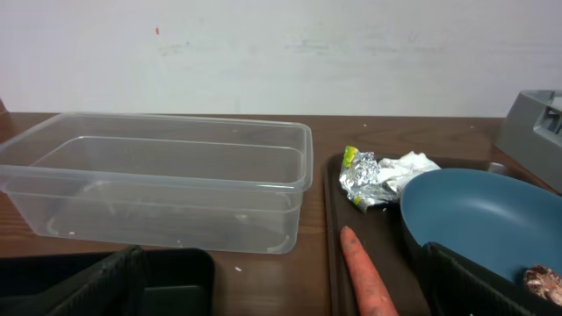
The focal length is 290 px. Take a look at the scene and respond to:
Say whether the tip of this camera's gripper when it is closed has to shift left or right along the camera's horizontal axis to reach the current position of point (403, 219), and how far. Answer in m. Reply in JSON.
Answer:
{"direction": "right", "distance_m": 0.118}

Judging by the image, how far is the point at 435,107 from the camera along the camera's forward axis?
0.62 metres

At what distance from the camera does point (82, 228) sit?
30.2cm

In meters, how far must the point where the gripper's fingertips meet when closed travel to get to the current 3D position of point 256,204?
0.17

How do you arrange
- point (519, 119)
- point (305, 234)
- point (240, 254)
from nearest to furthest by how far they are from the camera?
point (240, 254) → point (305, 234) → point (519, 119)

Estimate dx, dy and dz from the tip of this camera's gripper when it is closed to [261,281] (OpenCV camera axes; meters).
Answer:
(-0.020, 0.085, 0.180)

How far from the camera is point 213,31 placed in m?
0.53

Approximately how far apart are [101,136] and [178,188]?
0.21 metres

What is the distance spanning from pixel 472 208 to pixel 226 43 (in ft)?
1.60

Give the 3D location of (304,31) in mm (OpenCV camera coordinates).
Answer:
(40, -241, 538)

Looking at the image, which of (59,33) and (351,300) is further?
(59,33)

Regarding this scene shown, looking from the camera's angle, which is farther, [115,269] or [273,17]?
[273,17]

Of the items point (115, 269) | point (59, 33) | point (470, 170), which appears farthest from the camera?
point (59, 33)

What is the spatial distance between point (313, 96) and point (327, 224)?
0.34m

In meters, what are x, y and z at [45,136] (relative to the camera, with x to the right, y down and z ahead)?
(-0.282, -0.026, 0.334)

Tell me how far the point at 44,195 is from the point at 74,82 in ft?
1.35

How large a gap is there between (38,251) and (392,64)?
0.62 meters

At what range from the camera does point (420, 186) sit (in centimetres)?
34.0

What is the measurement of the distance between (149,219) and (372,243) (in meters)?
0.24

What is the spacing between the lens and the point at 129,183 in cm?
25.2

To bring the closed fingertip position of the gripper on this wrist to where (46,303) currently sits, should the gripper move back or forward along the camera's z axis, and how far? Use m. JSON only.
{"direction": "back", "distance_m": 0.037}

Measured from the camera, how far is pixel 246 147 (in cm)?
36.7

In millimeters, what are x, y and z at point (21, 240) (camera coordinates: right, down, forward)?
(-287, 90, 309)

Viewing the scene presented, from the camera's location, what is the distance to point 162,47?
54.8 cm

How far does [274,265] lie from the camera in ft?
0.96

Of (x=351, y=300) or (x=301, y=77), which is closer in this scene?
(x=351, y=300)

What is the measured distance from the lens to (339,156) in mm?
454
